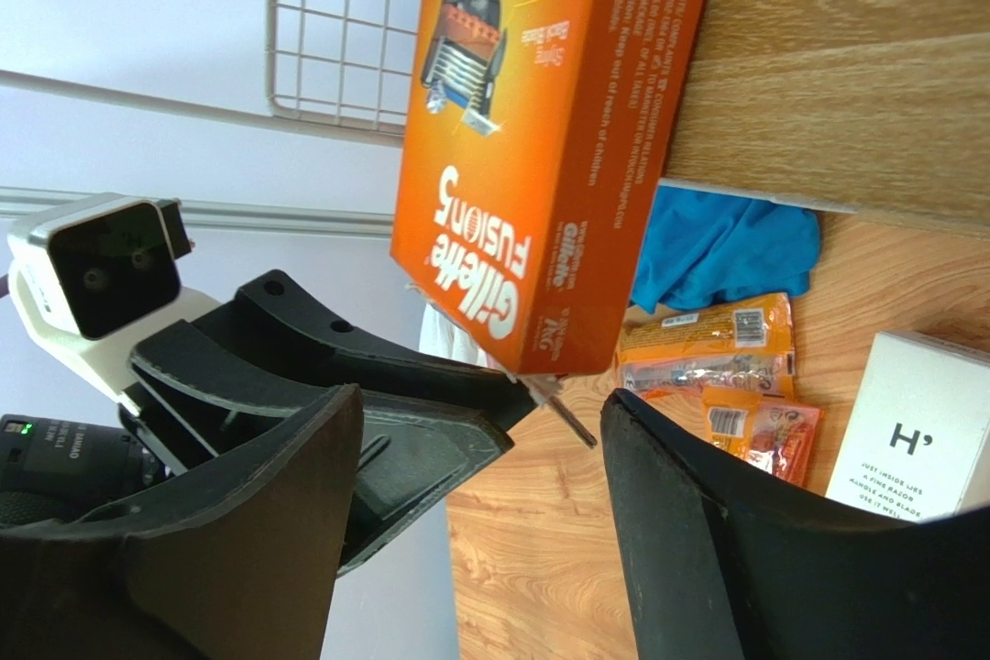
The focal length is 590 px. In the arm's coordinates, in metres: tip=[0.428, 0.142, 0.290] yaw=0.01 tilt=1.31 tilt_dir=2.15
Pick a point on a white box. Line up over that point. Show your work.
White box: pixel (946, 400)
Where the gripper would land: (979, 378)
Offset right in the image ≈ -0.013 m
Offset up in the image ≈ -0.010 m
Image right, in the arm's axes = (cos(yaw), sin(yaw)) = (cos(0.01), sin(0.01)) = (1.000, 0.010)
Image up, in the arm's axes = (-sin(yaw), cos(yaw)) = (-0.010, 1.000)
Move = offset right * image right + offset up * image up = -0.013 * (1.000, 0.010) + (-0.010) * (-0.010, 1.000) = (-0.013, -0.010) m
Goal = tip + move = (0.428, 0.142) + (-0.013, -0.010) = (0.415, 0.132) m
Length of the move = sqrt((-0.013)^2 + (-0.010)^2) = 0.016 m
Lined up before moving (within 0.02 m)? 0.016 < 0.02, so yes
